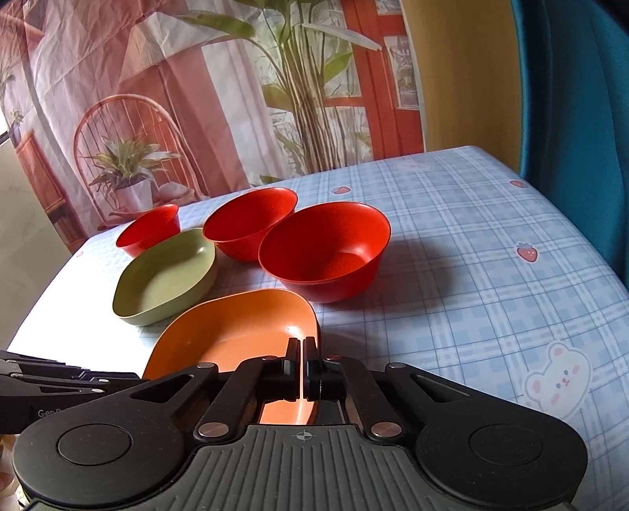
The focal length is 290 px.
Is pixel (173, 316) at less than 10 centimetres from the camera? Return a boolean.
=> false
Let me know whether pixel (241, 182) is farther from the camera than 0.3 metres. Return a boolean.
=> true
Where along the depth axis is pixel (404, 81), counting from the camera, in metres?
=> Pixel (404, 81) sits about 0.441 metres away.
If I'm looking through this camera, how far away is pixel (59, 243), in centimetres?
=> It's 89.7 centimetres away.
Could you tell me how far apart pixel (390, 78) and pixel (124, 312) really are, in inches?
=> About 22.7 inches, straight-line.
